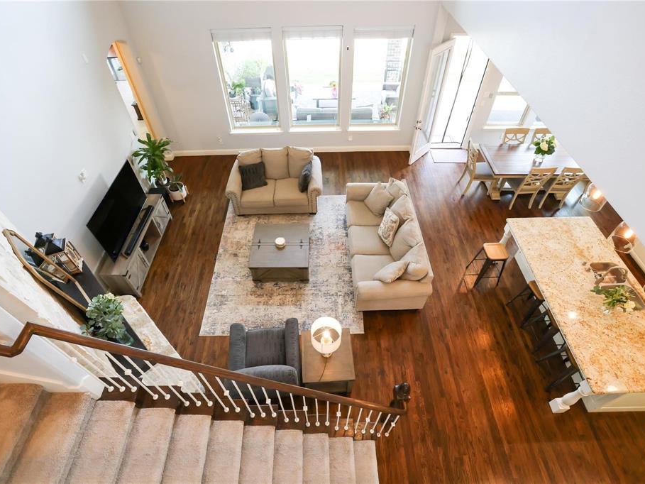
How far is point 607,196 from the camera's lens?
230 cm

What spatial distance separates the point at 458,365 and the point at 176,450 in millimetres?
3105

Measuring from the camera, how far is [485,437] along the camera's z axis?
3.52m

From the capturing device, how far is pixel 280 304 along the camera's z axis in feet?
15.3

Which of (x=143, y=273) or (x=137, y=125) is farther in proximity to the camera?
(x=137, y=125)

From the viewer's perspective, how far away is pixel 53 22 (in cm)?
400

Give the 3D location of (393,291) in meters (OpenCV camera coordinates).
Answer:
(0.86, 0.60, 4.10)

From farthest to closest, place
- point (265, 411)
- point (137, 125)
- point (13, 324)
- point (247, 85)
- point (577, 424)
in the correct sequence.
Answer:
point (137, 125) > point (247, 85) > point (577, 424) > point (265, 411) > point (13, 324)

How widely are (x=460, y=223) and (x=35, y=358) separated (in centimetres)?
553

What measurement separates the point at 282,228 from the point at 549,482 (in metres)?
4.21

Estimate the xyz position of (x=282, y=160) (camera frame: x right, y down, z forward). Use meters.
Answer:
(-0.70, -1.41, 5.84)

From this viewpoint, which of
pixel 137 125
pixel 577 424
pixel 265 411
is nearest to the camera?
pixel 265 411

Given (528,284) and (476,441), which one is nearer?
(476,441)

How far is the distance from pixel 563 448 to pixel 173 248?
5.58 meters

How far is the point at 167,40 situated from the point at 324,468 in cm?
647

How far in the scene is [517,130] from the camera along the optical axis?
622cm

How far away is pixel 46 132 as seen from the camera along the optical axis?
3842mm

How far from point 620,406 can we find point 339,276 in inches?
136

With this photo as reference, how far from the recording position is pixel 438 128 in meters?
7.15

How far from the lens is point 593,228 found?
441 cm

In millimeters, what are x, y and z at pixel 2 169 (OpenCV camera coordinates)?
(-3028, -681, 3231)

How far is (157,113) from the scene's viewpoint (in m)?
6.49

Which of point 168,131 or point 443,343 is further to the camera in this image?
point 168,131
